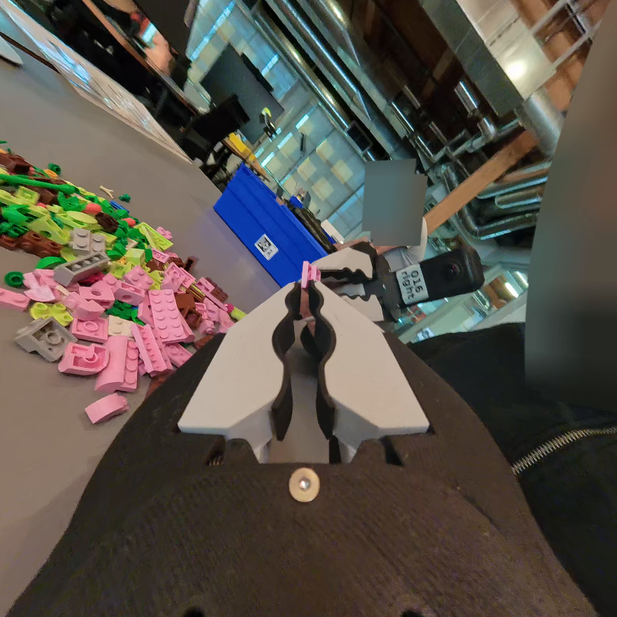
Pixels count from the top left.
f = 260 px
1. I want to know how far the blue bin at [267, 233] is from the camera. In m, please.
0.495 metres
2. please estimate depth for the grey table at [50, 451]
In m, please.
0.100 metres
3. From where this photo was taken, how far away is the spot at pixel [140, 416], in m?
0.067 metres
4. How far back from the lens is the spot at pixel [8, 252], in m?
0.139 metres
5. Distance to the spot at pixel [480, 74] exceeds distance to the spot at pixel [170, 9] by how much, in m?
1.806 metres
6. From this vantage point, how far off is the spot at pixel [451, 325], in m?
4.131 metres
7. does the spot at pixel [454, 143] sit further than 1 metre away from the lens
yes
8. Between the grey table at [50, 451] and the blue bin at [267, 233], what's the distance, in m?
0.442 metres
